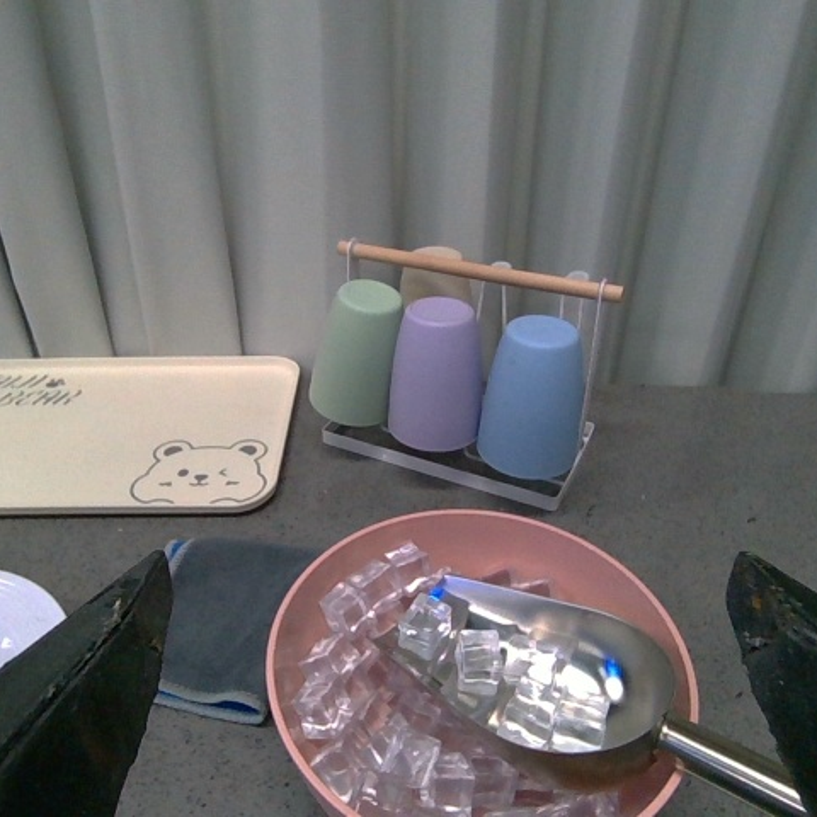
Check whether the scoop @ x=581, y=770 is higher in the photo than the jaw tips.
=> No.
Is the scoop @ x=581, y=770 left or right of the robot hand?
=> Right.
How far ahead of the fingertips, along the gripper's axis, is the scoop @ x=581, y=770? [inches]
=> 3.6 in.
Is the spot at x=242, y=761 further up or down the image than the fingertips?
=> Down.
